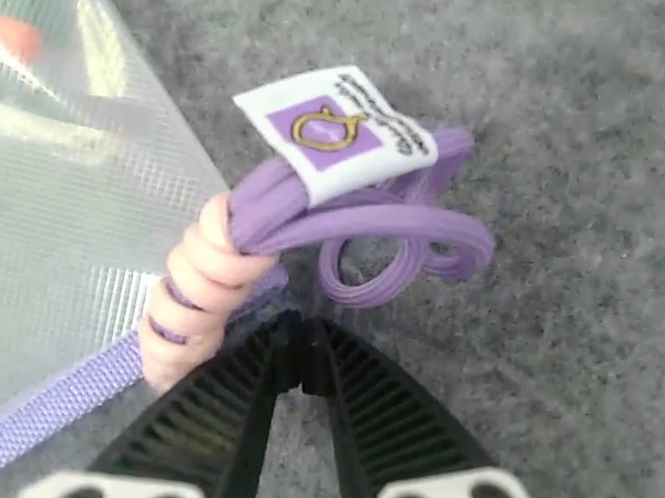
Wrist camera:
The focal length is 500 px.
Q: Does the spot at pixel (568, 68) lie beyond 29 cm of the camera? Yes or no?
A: No.
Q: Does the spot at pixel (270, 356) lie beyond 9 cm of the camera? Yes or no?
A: Yes.
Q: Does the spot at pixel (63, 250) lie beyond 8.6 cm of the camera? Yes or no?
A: Yes.
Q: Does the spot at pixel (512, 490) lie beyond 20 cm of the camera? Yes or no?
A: No.
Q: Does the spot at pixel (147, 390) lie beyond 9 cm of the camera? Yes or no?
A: Yes.
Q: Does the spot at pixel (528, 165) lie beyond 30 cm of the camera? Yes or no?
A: No.
